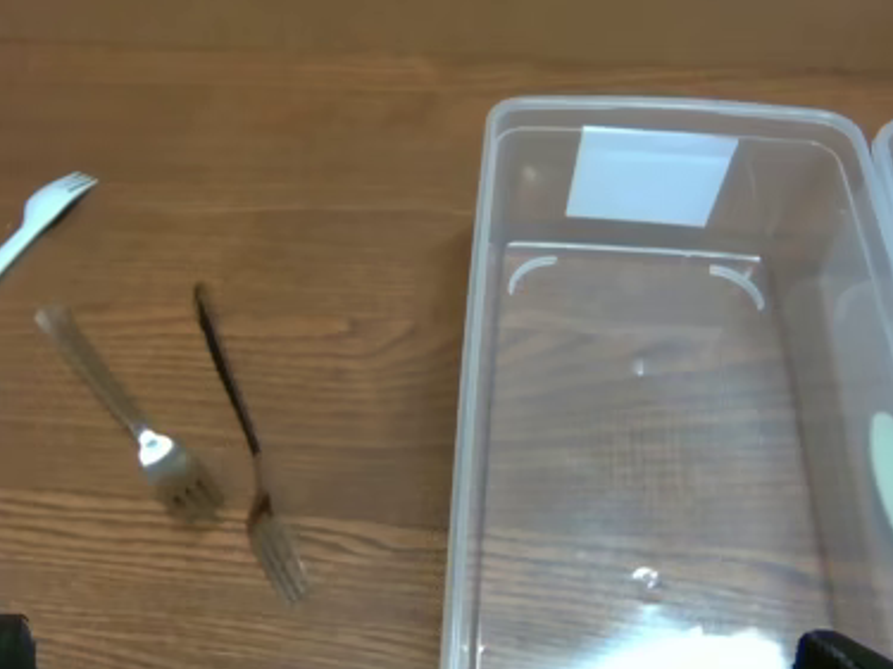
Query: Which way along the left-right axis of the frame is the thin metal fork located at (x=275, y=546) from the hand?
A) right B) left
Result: B
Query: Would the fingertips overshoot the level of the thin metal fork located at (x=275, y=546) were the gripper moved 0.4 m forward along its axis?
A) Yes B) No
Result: A
